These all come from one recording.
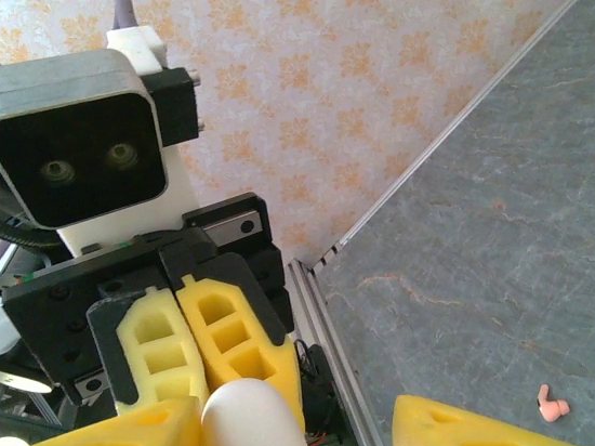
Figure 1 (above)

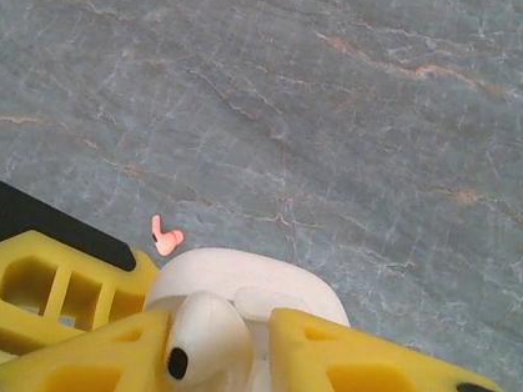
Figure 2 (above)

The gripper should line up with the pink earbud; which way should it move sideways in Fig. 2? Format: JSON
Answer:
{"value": "left"}
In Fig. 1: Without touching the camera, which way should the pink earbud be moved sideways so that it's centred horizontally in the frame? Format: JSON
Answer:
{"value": "left"}
